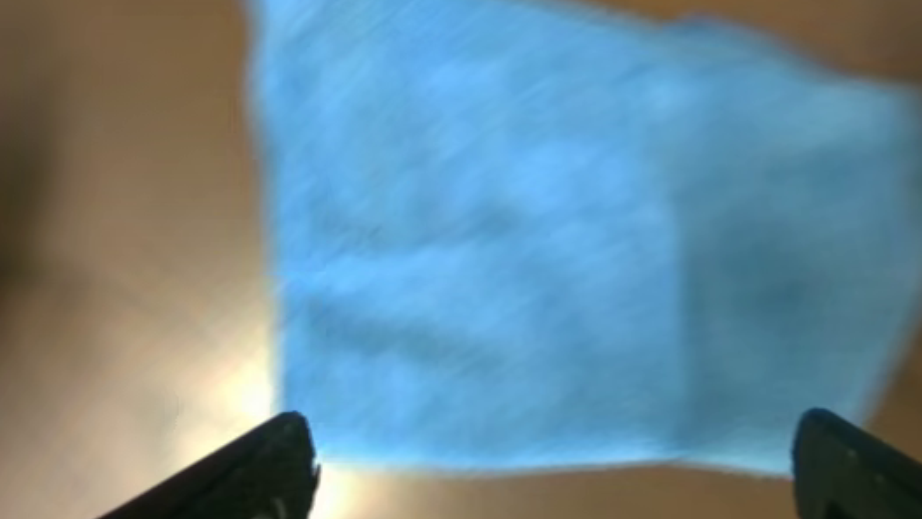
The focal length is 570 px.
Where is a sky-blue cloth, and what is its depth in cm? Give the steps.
Location: (610, 214)
Edge pixels: (601, 464), (603, 12)
Apparent size = sqrt((603 - 601)**2 + (464 - 12)**2) = 452 px
True size ~ 21.4 cm
Distance from the camera = focal length * true size / apparent size = 570 * 21.4 / 452 = 27.0 cm
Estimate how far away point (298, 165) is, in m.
0.273
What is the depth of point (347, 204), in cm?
27.0
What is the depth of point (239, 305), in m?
0.270
